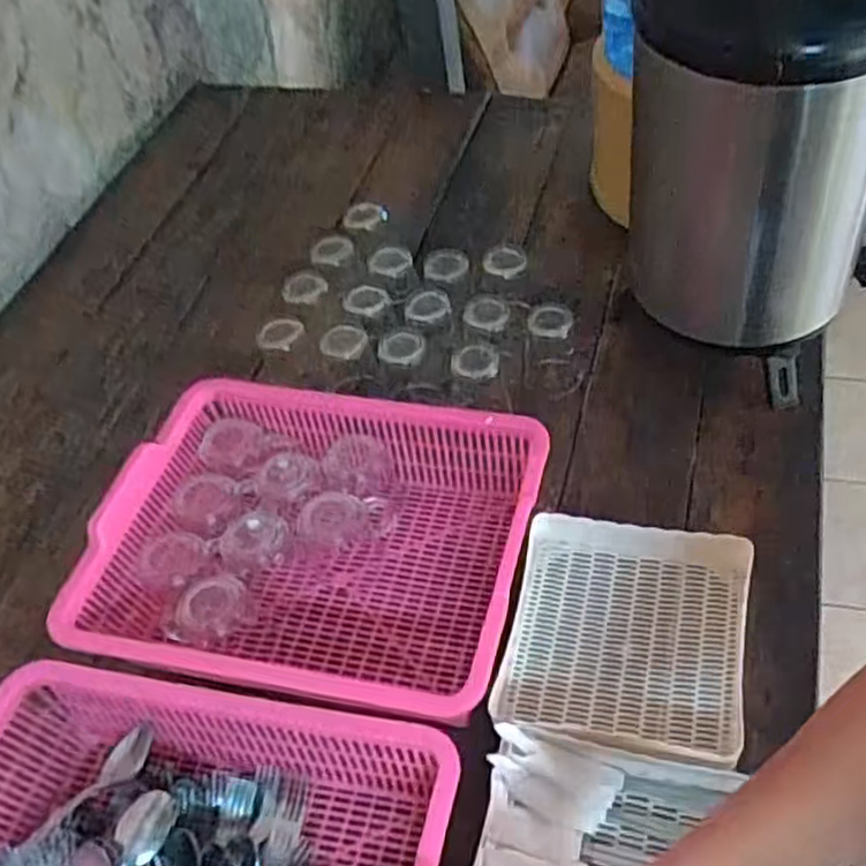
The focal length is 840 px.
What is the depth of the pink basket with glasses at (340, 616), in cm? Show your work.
Opposite edges: (97, 506), (514, 582)
Actual span ≈ 40.3 cm
Apparent span = √((514 - 97)² + (582 - 506)²) = 424 px
Depth = focal length · actual span / apparent span = 840 · 40.3 / 424 = 79.8 cm
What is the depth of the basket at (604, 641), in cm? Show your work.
Opposite edges: (490, 694), (744, 737)
Actual span ≈ 23.6 cm
Apparent span = √((744 - 490)² + (737 - 694)²) = 258 px
Depth = focal length · actual span / apparent span = 840 · 23.6 / 258 = 76.8 cm
